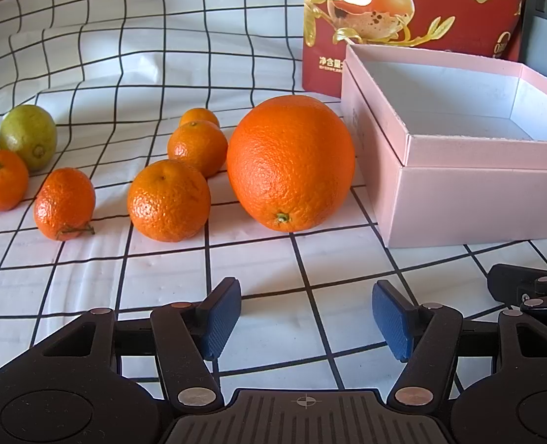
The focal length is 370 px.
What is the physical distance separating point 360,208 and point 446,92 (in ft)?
0.628

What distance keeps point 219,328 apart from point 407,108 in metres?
0.298

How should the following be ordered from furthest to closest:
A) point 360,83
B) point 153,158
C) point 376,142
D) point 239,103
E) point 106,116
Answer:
point 239,103
point 106,116
point 153,158
point 360,83
point 376,142

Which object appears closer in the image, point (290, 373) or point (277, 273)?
point (290, 373)

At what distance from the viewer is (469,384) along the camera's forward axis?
0.400 ft

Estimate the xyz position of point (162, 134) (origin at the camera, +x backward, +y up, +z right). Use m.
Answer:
(-0.319, 0.078, -0.102)

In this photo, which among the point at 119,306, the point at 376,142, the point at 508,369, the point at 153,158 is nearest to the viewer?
the point at 508,369

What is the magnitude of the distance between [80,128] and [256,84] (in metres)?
0.190

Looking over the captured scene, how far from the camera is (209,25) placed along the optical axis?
376mm

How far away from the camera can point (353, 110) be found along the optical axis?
0.270 m

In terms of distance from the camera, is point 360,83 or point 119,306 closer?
point 119,306

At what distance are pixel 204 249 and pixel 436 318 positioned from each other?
138 millimetres

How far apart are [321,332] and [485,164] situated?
0.113 metres

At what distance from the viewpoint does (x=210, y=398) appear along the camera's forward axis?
64mm

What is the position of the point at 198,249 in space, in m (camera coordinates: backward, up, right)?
(-0.200, -0.015, -0.041)

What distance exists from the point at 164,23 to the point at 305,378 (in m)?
0.377

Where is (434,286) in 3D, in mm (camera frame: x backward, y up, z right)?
(-171, -33, 80)

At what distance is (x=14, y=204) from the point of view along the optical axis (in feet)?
0.763

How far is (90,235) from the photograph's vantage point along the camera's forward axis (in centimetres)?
21.1

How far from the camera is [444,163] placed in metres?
0.160

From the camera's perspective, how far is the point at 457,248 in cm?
19.0

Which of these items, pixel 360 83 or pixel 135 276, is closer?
pixel 135 276

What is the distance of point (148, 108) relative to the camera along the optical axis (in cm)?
33.9
